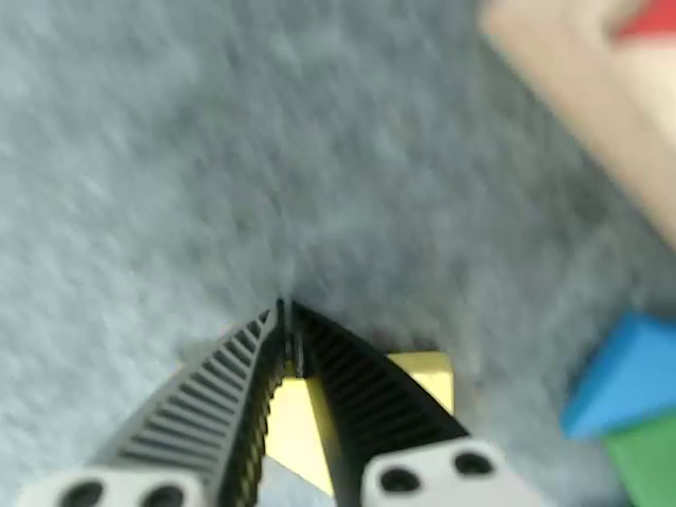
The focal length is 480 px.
measured depth of the tray seen at (586, 75) ... 8.9 centimeters
greater camera distance (the spot at pixel (200, 418), the spot at pixel (200, 327)) ... the spot at pixel (200, 327)
the spot at pixel (507, 44) depth estimate ... 9.0 centimeters
the spot at pixel (199, 224) z-depth ... 10.8 centimeters
the spot at pixel (486, 53) depth ... 9.1 centimeters
dist the tray seen at (586, 75) to the spot at pixel (200, 418) ... 9.5 centimeters
camera range to the spot at pixel (285, 230) ... 10.7 centimeters
